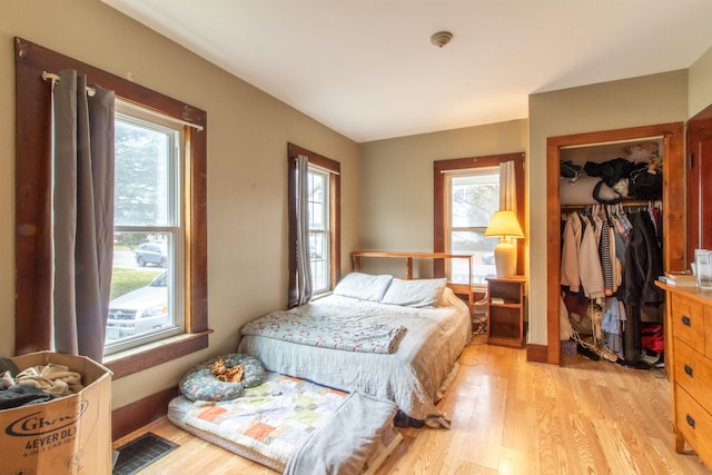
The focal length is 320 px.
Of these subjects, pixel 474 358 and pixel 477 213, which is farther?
pixel 477 213

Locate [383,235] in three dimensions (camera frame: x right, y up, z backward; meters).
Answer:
(0.37, 0.03, -4.45)

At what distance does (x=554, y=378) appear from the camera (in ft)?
8.64

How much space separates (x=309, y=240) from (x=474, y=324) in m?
2.18

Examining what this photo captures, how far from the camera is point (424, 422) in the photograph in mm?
2027

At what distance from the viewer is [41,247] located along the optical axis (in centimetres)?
158

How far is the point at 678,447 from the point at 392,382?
153 centimetres

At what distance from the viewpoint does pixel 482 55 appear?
7.65 ft

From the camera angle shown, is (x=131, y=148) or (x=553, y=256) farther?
(x=553, y=256)

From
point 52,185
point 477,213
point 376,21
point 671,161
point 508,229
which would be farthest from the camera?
point 477,213

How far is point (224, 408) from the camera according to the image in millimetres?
1944

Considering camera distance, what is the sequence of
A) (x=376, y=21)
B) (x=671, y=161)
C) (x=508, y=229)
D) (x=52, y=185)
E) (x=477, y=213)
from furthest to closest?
(x=477, y=213) → (x=508, y=229) → (x=671, y=161) → (x=376, y=21) → (x=52, y=185)

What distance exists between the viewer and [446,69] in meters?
2.54

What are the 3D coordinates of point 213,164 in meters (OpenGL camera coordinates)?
(-1.08, 0.55, -2.45)

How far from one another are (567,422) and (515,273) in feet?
5.94

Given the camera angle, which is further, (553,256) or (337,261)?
(337,261)

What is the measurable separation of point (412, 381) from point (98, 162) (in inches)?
85.0

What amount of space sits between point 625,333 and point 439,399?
6.36ft

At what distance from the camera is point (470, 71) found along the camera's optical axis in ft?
8.46

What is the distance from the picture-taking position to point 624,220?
2.94m

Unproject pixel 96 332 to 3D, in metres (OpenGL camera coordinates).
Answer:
(-1.34, -0.49, -1.67)

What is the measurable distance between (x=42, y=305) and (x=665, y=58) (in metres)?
4.25

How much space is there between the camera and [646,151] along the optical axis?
3.00 metres
